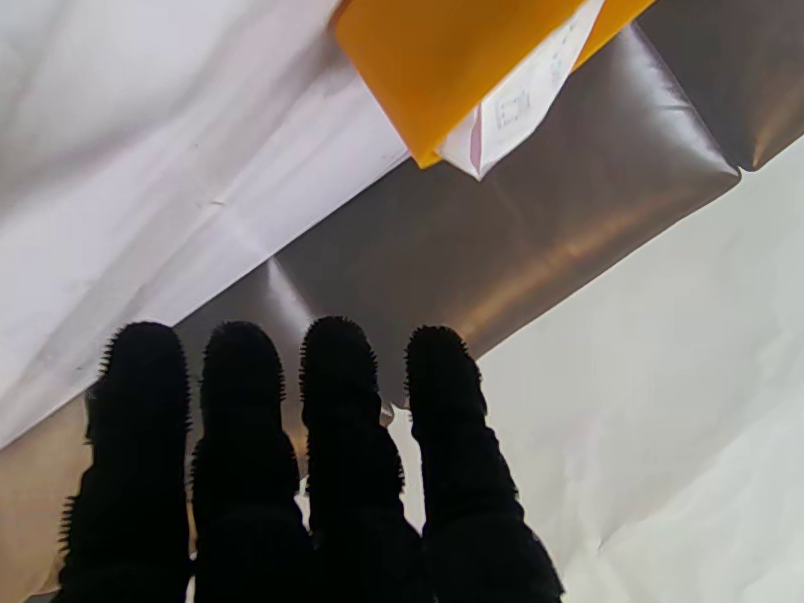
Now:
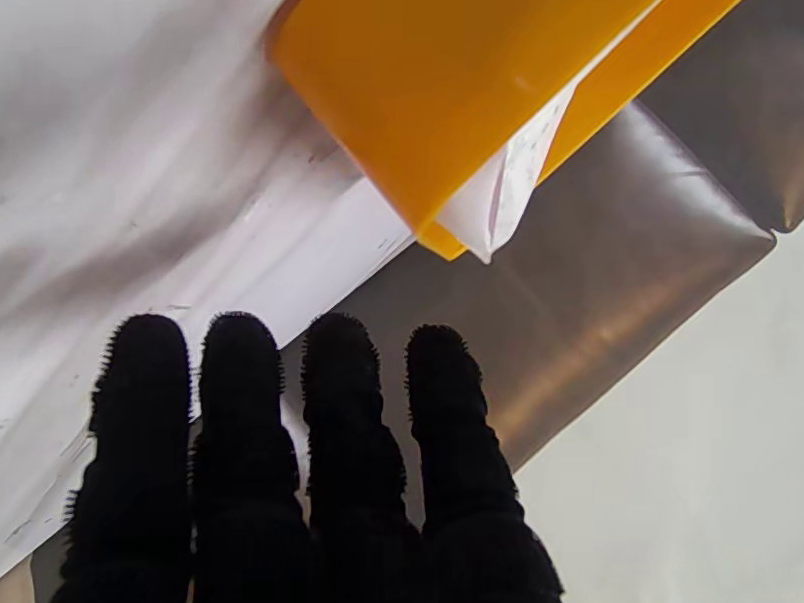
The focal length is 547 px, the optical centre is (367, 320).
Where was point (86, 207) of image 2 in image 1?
[169, 136]
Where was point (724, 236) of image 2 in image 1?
[694, 170]
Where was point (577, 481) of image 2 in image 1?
[529, 369]
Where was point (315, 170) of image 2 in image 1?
[329, 103]
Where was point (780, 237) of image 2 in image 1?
[745, 174]
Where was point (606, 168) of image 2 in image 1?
[600, 96]
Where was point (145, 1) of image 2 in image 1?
[224, 14]
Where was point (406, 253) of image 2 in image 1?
[407, 163]
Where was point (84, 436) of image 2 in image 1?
[137, 299]
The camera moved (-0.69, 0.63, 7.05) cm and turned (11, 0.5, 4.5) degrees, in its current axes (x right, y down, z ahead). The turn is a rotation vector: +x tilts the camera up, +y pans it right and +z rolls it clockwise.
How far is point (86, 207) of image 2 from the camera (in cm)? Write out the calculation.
Match in image 1: (169, 136)
Lens distortion: small
Corrected for the turn = (169, 136) rotated by (-11, -0.5, -4.5) degrees = (163, 262)
Disparity in x = 163 - 86 = 77 px
Pixels from centre = 163 - 367 = -204 px
Depth = (focal length × move right - pixels from centre × move ahead) / disparity = (547 × (-0.69) - (-204) × 7.05) / 77 = (-377.43 - (-1438.2)) / 77 = 1060.77 / 77 = 13.8 cm
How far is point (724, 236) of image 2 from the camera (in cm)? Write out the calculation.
Match in image 1: (694, 170)
Lens distortion: small
Corrected for the turn = (694, 170) rotated by (-11, -0.5, -4.5) degrees = (667, 255)
Disparity in x = 667 - 724 = -57 px
Pixels from centre = 667 - 367 = 300 px
Depth = (focal length × move right - pixels from centre × move ahead) / disparity = (547 × (-0.69) - 300 × 7.05) / (-57) = (-377.43 - 2115) / (-57) = -2492.43 / (-57) = 43.7 cm
